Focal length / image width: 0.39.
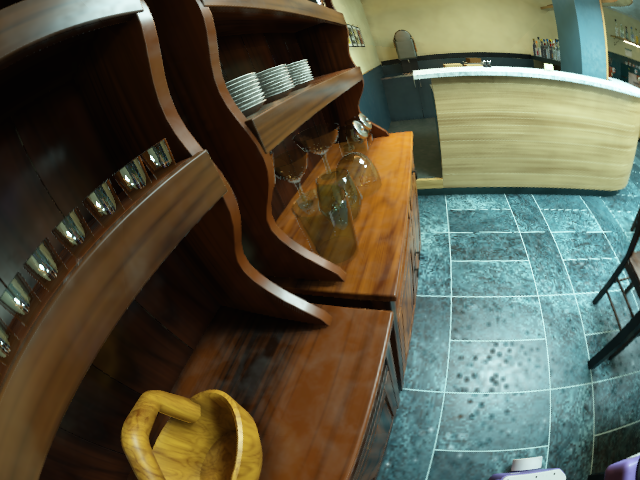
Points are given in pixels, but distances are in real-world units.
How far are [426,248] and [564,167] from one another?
155.5cm

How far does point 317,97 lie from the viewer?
61.0cm

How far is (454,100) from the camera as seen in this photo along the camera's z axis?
149.3 centimetres

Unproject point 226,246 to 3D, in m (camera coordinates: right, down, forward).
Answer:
(-0.168, 0.012, 0.429)

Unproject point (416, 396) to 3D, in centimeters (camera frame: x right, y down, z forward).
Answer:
(47.9, 77.6, 101.4)

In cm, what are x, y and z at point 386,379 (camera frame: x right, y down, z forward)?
(17.7, 37.2, 58.2)

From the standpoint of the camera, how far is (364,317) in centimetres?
50.6

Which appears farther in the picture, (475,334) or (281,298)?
(475,334)

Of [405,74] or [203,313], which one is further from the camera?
[405,74]

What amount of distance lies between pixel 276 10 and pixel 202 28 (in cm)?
27.0

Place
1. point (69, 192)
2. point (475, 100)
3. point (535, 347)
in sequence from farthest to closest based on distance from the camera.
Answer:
point (475, 100), point (535, 347), point (69, 192)

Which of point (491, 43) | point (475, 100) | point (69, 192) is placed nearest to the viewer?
point (69, 192)

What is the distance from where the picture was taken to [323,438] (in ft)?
1.100

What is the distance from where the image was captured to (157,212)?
9.56 inches

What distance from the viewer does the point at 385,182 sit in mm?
891

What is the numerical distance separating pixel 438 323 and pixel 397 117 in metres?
3.330

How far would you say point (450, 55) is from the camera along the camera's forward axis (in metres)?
2.878

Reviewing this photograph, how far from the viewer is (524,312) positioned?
3.558 ft

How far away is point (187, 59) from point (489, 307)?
168.5 cm

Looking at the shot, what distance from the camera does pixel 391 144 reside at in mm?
1156

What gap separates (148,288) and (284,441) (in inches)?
16.66

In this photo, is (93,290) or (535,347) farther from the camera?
(535,347)

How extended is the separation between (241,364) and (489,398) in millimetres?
1168
